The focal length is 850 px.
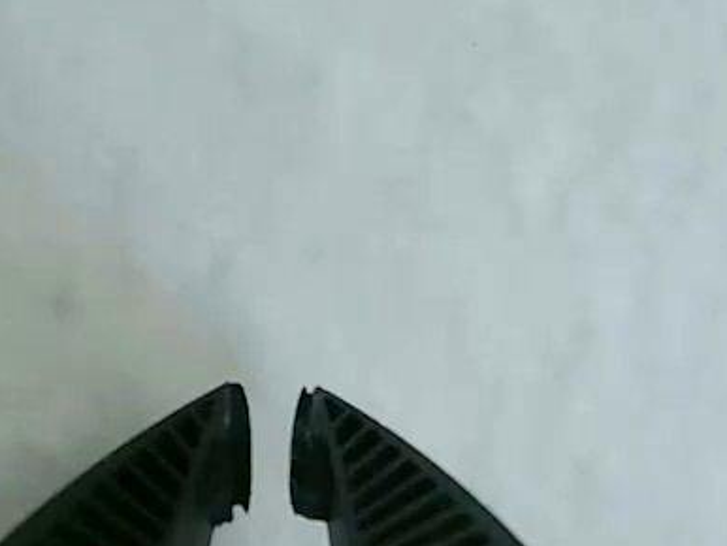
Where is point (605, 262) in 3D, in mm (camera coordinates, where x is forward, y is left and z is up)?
(175, -49, 2)

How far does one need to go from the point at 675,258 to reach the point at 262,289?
0.09 m

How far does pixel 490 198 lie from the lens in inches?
6.57

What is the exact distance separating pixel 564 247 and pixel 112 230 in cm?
8.7

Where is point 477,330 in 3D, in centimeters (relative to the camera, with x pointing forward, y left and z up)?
(16.8, -2.2, -1.1)

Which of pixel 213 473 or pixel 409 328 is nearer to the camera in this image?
pixel 213 473

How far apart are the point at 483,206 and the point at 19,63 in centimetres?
8.8

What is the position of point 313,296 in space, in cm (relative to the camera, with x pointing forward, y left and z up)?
(15.7, 0.9, -0.4)

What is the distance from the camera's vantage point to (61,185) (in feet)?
0.48

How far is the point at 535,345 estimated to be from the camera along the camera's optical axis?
0.17 metres

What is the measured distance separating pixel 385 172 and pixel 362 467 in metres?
0.07

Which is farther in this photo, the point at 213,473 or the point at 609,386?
the point at 609,386

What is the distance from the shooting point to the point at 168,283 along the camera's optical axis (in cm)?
15.0

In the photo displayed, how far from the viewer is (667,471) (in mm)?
180

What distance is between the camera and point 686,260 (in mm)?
180

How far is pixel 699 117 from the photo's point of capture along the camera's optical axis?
0.588ft

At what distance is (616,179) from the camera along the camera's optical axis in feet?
0.57

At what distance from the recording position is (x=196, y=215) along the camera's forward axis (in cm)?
15.3

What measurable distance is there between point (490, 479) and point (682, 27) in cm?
9.9

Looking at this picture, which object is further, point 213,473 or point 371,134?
point 371,134

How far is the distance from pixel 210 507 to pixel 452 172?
0.271 ft
